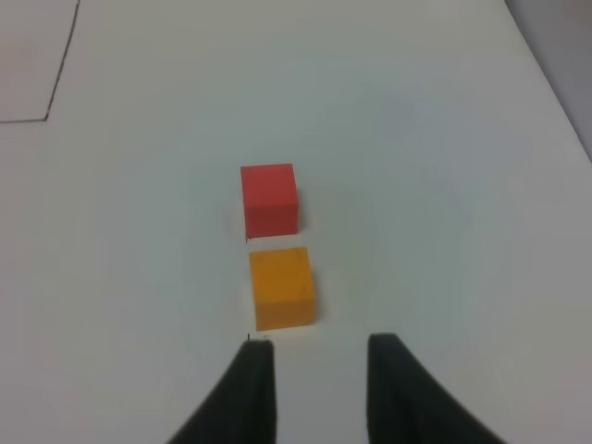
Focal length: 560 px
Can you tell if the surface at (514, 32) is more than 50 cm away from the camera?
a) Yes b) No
a

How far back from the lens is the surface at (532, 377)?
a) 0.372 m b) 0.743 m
a

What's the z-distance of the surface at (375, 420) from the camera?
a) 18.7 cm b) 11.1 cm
b

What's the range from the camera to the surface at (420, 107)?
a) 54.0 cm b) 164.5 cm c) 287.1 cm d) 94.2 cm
a

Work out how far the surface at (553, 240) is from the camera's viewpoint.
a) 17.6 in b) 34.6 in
a

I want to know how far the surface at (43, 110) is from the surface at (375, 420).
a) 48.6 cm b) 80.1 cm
a

